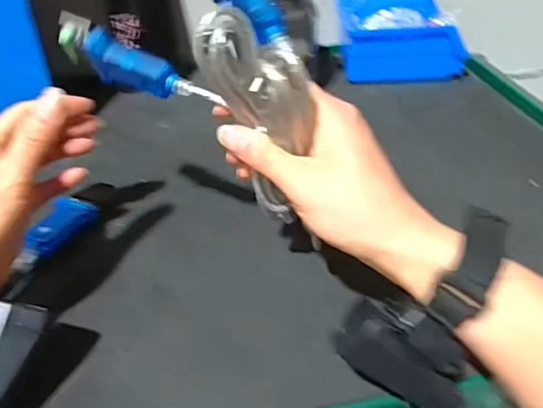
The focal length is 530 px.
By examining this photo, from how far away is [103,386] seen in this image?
326 mm

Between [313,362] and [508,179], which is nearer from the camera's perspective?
[313,362]

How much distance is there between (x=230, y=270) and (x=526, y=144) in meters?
0.31

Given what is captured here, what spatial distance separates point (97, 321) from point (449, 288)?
0.23 meters

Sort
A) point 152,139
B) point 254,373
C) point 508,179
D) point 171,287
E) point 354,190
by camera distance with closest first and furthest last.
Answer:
point 354,190 < point 254,373 < point 171,287 < point 508,179 < point 152,139

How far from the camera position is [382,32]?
23.17 inches

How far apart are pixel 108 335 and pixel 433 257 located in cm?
21.3

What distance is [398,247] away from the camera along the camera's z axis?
28.0 cm

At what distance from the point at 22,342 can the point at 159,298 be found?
0.10m

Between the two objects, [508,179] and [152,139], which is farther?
[152,139]

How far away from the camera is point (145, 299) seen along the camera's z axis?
14.64 inches

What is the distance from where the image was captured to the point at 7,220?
0.29m

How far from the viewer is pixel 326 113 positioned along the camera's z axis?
11.27 inches

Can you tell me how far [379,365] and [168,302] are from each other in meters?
0.16

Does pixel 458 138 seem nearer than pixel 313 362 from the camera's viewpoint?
No

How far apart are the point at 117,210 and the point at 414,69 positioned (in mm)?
369

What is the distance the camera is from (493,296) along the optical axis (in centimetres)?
27.2

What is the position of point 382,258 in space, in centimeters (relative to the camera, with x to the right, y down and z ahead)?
(5.9, 2.8, 28.4)

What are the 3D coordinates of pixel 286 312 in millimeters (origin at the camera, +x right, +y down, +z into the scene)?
(10, 75, 373)

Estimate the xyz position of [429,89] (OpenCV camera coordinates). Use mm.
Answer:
(179, -129, 594)

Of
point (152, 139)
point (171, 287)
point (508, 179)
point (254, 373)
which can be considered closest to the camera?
point (254, 373)

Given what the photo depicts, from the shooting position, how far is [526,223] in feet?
1.52

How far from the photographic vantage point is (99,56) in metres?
0.31
